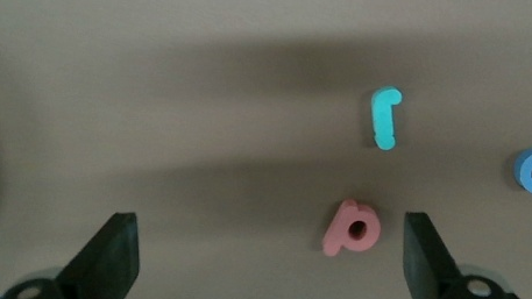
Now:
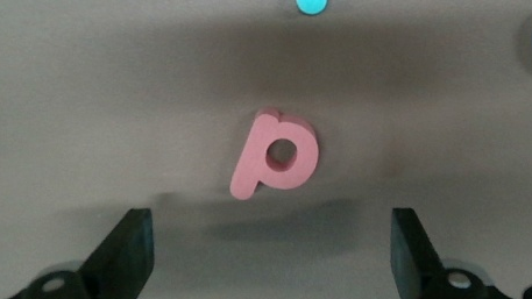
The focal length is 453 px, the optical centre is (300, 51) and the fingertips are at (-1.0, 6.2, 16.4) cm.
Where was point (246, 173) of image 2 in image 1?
[334, 240]
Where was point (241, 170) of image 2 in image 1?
[331, 238]
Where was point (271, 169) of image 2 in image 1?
[350, 238]
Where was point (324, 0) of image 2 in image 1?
[393, 143]
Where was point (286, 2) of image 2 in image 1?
[369, 140]
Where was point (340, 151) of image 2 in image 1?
[393, 229]
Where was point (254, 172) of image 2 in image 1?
[339, 239]
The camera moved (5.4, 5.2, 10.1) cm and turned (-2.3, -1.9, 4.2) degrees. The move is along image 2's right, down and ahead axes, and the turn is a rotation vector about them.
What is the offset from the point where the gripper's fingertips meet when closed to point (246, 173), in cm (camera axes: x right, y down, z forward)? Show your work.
Same point in image 1: (334, 240)
Lens distortion: small
With the camera's turn undone = (334, 240) rotated by (2.3, 1.9, -4.2) degrees = (361, 216)
Disparity in x = 361 − 246 = 115 px
Pixels from centre = 361 − 300 = 61 px
Depth = (focal length × move right − pixels from centre × move ahead) / disparity = (453 × 5.4 − 61 × 10.1) / 115 = (2446.2 − 616.1) / 115 = 1830.1 / 115 = 15.9 cm
Right of the camera = (x − centre x) × depth / focal length = (246 − 300) × 15.9 / 453 = -1.9 cm
Down from the camera = (y − centre y) × depth / focal length = (173 − 51) × 15.9 / 453 = 4.3 cm
Offset = (right, down, depth) − fingertips = (-1.9, 4.3, 15.9) − (-1.0, 6.2, 16.4) = (-0.9, -1.9, -0.5) cm
Would the fingertips close on that exact spot? no
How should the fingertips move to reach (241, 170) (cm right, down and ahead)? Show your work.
Same point in image 1: (331, 238)
Lens distortion: small
With the camera's turn undone = (331, 238) rotated by (2.3, 1.9, -4.2) degrees = (358, 214)
Disparity in x = 358 − 241 = 117 px
Pixels from centre = 358 − 300 = 58 px
Depth = (focal length × move right − pixels from centre × move ahead) / disparity = (453 × 5.4 − 58 × 10.1) / 117 = (2446.2 − 585.8) / 117 = 1860.4 / 117 = 15.9 cm
Right of the camera = (x − centre x) × depth / focal length = (241 − 300) × 15.9 / 453 = -2.1 cm
Down from the camera = (y − centre y) × depth / focal length = (170 − 51) × 15.9 / 453 = 4.2 cm
Offset = (right, down, depth) − fingertips = (-2.1, 4.2, 15.9) − (-1.0, 6.2, 16.4) = (-1.1, -2.0, -0.5) cm
Would the fingertips close on that exact spot? no
